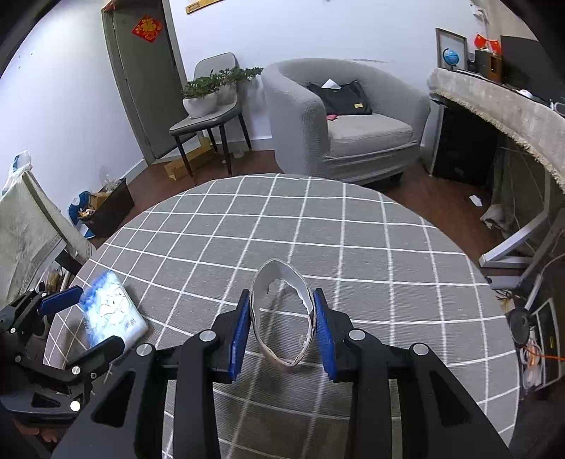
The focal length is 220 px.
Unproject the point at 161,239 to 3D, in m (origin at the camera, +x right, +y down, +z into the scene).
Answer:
(-0.135, 0.001, 0.215)

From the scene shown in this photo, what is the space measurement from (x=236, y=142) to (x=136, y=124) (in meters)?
1.231

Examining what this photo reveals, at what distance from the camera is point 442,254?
148mm

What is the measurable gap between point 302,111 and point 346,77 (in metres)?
0.656

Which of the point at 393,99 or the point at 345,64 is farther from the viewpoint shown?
the point at 345,64

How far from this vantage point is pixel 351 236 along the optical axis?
0.180m

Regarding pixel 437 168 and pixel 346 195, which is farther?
pixel 437 168

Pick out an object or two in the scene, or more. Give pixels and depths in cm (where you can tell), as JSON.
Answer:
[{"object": "black bag", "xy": [344, 99], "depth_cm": 94.3}, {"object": "grey armchair", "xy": [353, 117], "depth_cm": 88.6}, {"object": "dark bin", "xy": [113, 208], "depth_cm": 116.2}, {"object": "cardboard ring", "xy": [279, 282]}, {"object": "potted plant", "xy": [201, 95], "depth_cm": 98.8}, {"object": "grey chair", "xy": [208, 117], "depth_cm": 105.8}]

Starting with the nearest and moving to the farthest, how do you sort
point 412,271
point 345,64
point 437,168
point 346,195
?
point 412,271 → point 346,195 → point 345,64 → point 437,168

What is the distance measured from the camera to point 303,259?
0.560ft

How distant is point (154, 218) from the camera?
0.805 feet

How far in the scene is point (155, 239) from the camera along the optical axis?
0.217 metres

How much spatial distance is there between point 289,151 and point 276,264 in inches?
32.23

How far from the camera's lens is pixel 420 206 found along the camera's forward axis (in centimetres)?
94.4

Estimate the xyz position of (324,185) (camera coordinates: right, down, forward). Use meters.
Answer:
(0.047, -0.060, 0.235)

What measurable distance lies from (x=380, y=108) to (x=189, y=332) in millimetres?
1206

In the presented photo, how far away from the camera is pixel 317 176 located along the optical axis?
2.597 ft

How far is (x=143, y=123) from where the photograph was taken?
1715 mm
